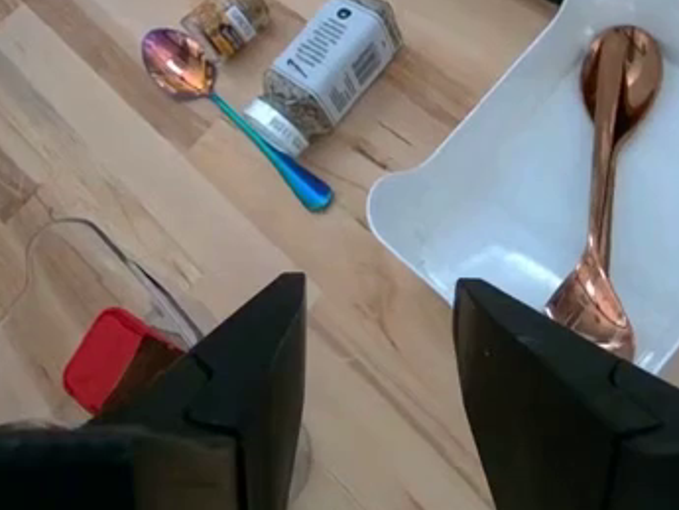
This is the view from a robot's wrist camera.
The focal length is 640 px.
the copper spoon seen at (603, 182) ahead of fingertips along the approach axis - 210 mm.
